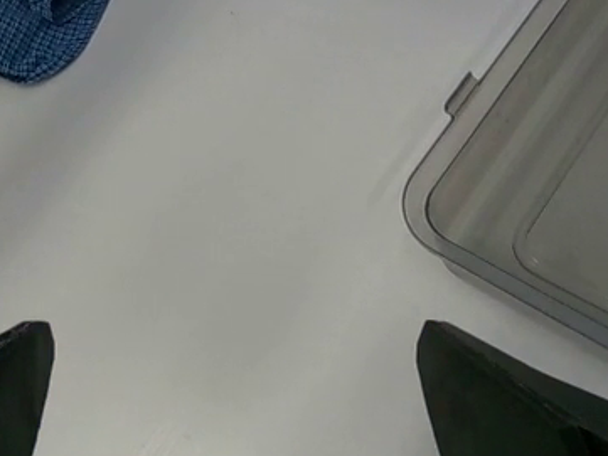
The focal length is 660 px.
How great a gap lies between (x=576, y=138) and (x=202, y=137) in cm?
30.3

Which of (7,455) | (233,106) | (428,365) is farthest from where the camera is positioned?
(233,106)

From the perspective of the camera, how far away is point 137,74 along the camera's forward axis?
62.7 centimetres

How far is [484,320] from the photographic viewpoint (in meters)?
0.474

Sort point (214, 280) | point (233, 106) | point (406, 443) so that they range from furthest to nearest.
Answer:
point (233, 106) → point (214, 280) → point (406, 443)

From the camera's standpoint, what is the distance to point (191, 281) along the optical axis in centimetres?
51.6

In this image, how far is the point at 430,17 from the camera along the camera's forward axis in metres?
0.608

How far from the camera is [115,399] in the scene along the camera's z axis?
48.0cm

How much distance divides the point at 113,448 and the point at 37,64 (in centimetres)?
38.8

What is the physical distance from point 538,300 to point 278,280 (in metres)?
0.183

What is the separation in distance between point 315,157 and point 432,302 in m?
0.156

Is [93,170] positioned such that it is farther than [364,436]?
Yes

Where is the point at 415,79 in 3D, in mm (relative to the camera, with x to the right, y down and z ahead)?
(94, -126, 578)

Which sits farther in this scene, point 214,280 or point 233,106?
point 233,106

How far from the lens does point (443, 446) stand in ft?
0.443

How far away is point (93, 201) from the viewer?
1.853ft

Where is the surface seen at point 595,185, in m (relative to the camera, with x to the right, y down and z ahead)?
(0.214, -0.031, 0.510)

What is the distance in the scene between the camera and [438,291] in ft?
1.598

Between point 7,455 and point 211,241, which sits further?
point 211,241

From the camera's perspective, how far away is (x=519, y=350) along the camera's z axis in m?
0.460

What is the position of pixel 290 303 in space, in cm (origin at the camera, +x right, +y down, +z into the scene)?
(-1.1, 5.7, 49.7)

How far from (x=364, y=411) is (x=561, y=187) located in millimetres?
225

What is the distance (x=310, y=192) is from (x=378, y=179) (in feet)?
0.179
